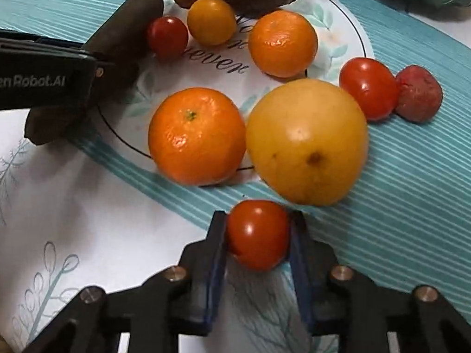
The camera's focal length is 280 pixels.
To stop the smooth yellow citrus from being pushed sideways into the small smooth yellow-orange fruit at (211, 20), which side of the smooth yellow citrus should a stopper go on, left or right, as the camera sees it?
[A] right [B] left
B
If you swept your gaze across the photo from one side edge to the other, which edge, right or left, should you start from to reach the rough red fruit at (418, 100) as early as possible?
[A] left [B] right
B
If you push the rough red fruit at (418, 100) toward the centre of the photo, on which side of it are you, left or right?
[A] right [B] left
A
Suppose the dimpled mandarin at (283, 44) stays put and the small smooth yellow-orange fruit at (211, 20) is blown away from it. Would the small smooth yellow-orange fruit at (211, 20) drift to the right in the photo?
[A] no [B] yes
A
